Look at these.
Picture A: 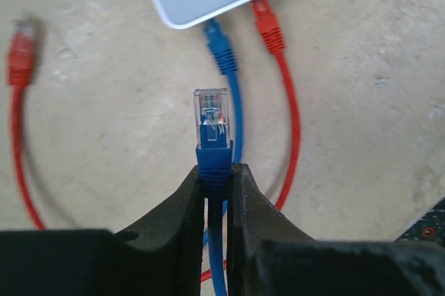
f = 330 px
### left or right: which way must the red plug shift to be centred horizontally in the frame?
Right

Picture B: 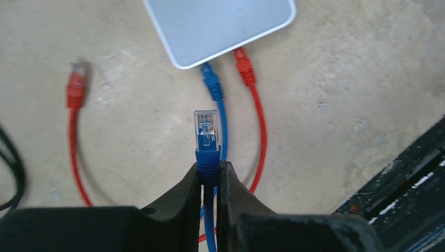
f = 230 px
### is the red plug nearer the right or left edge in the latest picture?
Left

